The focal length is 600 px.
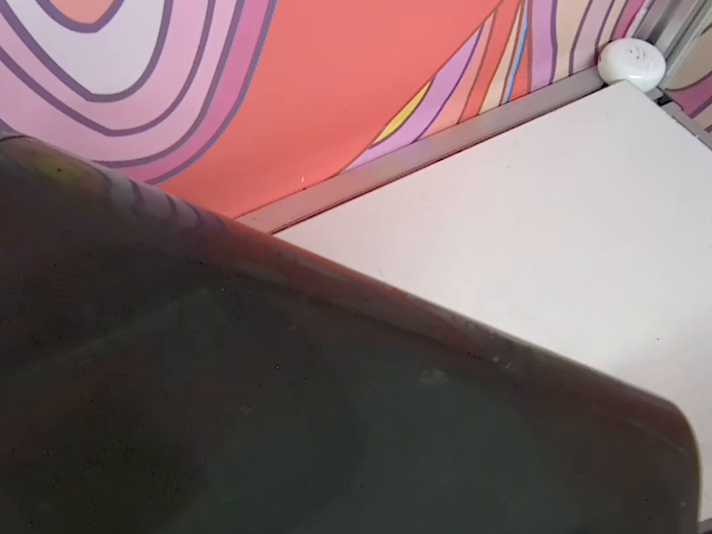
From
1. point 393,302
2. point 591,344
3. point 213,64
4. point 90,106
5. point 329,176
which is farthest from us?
point 329,176

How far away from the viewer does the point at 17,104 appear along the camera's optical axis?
0.27m

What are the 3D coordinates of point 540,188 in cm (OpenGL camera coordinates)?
(12.3, 4.8, -45.4)

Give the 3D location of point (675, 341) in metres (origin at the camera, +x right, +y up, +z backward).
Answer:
(0.184, -0.045, -0.391)

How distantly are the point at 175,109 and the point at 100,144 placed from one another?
46mm

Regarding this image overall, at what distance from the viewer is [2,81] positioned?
262 mm

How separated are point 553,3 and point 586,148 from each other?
10.0 centimetres

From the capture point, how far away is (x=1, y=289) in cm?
11.8

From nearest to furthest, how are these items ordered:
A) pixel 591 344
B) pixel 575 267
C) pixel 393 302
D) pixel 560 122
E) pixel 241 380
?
pixel 241 380, pixel 393 302, pixel 591 344, pixel 575 267, pixel 560 122

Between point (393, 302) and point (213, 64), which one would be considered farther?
point (213, 64)

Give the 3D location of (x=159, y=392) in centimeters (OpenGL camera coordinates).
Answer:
(-3.9, -2.3, -11.1)

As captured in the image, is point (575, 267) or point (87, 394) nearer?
point (87, 394)

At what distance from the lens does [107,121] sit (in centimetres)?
31.0

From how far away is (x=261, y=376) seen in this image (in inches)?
4.63

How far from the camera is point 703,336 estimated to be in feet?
1.30

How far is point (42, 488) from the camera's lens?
0.09 m

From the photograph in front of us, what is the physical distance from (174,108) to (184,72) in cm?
2.0

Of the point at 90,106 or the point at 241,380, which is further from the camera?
the point at 90,106

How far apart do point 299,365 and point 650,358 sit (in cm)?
31.7

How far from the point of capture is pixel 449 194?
0.43 m

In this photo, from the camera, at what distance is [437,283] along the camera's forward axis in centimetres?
38.8

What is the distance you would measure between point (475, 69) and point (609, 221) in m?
0.14

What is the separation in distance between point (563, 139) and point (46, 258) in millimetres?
431
